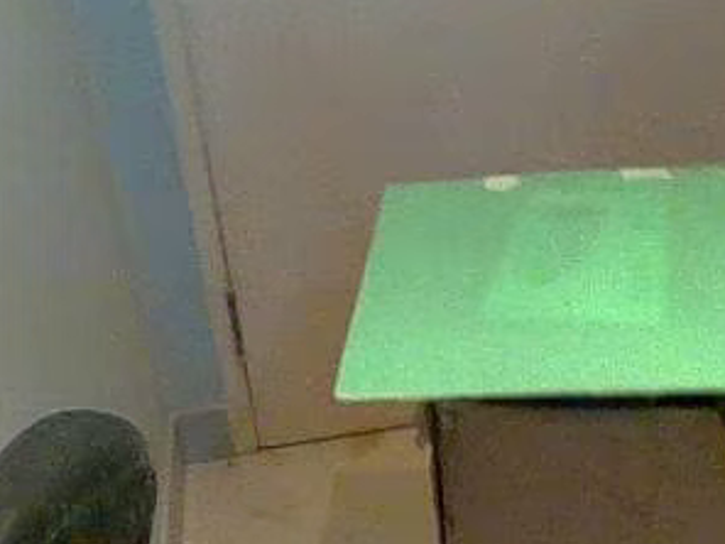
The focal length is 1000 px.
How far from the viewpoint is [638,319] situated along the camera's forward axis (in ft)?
2.17

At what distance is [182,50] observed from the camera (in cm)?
128.1

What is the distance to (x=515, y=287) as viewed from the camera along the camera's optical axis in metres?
0.72

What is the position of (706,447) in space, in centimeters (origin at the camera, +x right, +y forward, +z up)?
(23.0, 65.1, -11.7)

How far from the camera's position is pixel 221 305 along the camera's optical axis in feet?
4.63

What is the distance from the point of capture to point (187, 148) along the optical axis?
4.341 ft

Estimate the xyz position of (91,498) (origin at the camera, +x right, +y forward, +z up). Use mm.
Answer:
(-23, 85, -20)

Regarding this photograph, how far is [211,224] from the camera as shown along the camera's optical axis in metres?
1.36

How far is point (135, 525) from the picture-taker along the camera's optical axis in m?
0.10

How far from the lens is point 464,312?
694 mm

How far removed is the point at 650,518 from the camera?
0.68 metres

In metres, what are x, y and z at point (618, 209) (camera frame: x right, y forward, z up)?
(0.220, 0.863, 0.052)
